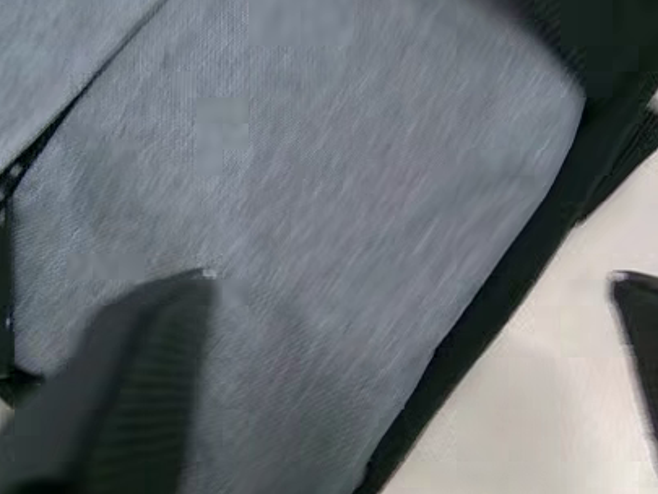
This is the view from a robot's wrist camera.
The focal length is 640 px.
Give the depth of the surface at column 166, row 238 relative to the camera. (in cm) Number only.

13.8

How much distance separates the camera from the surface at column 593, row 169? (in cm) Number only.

13.7

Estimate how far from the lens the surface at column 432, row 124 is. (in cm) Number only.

14.3

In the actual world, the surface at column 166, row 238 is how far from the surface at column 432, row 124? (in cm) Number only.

6.3

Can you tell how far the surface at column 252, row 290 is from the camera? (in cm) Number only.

13.0

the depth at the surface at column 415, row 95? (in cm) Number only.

14.6

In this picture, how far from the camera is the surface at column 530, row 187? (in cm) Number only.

13.6

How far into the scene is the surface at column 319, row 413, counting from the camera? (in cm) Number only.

12.1

